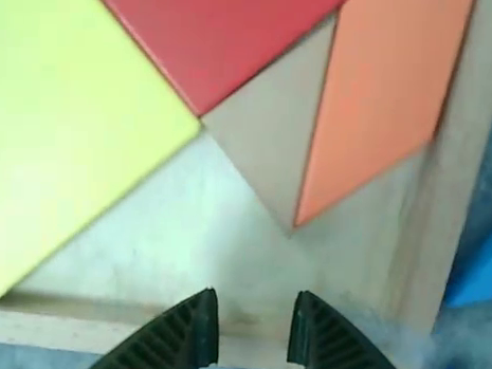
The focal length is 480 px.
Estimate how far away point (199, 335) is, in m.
0.113
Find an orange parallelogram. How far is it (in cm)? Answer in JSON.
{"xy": [381, 95], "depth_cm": 11.1}
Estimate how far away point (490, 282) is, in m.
0.121
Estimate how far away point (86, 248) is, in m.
0.130
